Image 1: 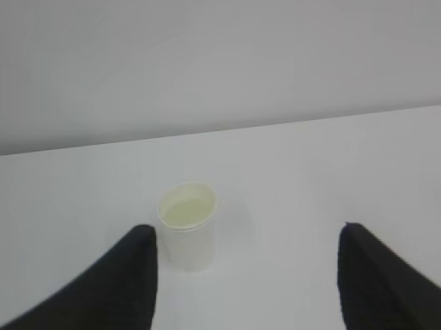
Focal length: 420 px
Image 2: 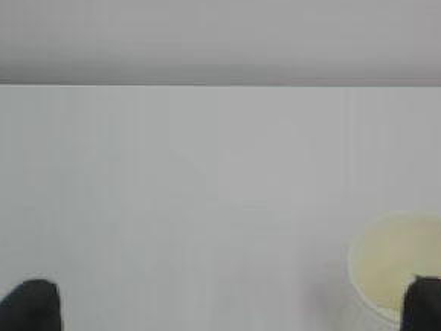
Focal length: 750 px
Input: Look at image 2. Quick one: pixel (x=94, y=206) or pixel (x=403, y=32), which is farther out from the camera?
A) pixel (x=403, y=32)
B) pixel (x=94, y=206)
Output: A
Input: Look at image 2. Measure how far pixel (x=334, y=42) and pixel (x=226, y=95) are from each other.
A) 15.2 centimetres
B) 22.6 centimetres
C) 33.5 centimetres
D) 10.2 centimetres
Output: D
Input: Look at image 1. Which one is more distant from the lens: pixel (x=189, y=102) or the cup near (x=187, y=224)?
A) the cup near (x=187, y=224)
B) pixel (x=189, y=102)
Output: B
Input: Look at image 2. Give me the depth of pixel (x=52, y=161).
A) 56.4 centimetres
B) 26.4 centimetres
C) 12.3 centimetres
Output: A
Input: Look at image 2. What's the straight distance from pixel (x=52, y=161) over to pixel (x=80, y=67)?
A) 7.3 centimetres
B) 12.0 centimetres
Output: B
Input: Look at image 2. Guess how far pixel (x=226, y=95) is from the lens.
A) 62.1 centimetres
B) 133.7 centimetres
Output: A
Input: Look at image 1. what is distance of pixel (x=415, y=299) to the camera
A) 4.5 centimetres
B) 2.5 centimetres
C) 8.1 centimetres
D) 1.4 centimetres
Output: C
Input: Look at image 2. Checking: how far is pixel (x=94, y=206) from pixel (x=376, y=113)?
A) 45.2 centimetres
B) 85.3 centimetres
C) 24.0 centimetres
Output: C
